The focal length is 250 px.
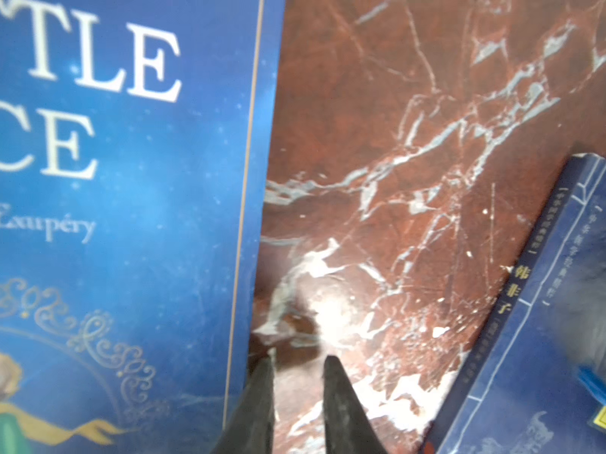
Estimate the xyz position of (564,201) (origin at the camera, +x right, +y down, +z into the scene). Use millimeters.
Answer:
(120, -11, 119)

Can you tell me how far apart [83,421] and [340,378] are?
7.7 cm

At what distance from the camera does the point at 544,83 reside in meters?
0.110

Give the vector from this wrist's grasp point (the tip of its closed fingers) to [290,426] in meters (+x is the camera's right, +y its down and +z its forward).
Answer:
(-0.004, 0.030, 0.013)

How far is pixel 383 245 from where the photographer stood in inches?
4.06

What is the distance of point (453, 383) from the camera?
133 mm

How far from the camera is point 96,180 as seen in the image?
2.51 inches

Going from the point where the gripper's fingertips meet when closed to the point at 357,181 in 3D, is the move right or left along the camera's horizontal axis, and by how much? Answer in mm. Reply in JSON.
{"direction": "right", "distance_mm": 22}

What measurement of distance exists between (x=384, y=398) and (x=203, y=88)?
0.139 m

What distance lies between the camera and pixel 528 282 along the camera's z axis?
4.75 inches

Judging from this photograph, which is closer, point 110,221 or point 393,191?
point 110,221

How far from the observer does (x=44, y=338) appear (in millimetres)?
67

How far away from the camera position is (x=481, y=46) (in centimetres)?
9.8

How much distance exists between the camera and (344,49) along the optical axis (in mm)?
83

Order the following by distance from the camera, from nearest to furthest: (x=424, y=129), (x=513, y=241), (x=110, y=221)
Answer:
(x=110, y=221) < (x=424, y=129) < (x=513, y=241)

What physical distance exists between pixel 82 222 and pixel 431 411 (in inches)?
6.56

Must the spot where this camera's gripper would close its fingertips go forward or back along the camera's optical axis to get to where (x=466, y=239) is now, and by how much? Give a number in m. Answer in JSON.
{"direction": "forward", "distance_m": 0.020}

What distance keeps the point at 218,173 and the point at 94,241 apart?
3.7cm

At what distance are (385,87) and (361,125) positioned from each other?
0.59 inches

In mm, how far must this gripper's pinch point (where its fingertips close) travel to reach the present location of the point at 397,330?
48

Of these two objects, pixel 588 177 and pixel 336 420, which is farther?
pixel 588 177

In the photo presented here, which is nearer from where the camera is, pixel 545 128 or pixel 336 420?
pixel 336 420

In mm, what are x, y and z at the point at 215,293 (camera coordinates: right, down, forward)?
(-27, 19, 77)

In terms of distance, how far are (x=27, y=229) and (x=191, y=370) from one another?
56 millimetres

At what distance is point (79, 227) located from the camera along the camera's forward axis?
0.065 metres

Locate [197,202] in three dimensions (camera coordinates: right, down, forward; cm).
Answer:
(-3.0, -0.7, 7.2)

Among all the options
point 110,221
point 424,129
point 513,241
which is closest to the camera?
point 110,221
